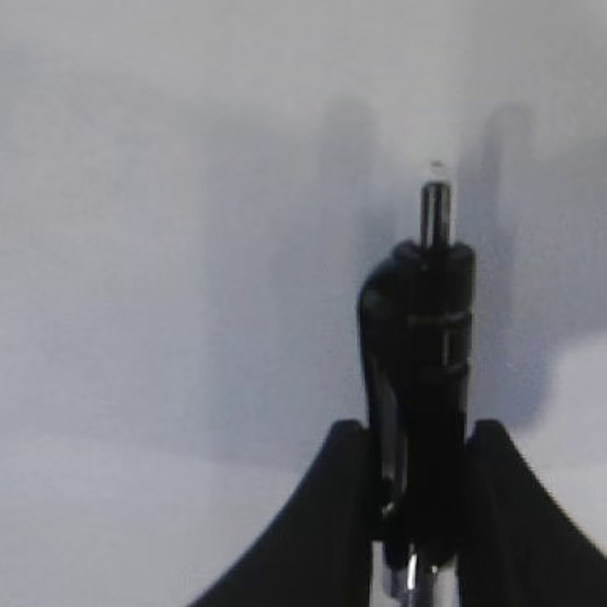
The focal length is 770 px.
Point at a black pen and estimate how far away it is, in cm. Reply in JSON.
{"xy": [414, 304], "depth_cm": 10.3}
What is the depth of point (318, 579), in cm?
7.6
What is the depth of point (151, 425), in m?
0.127
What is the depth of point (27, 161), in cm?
11.2
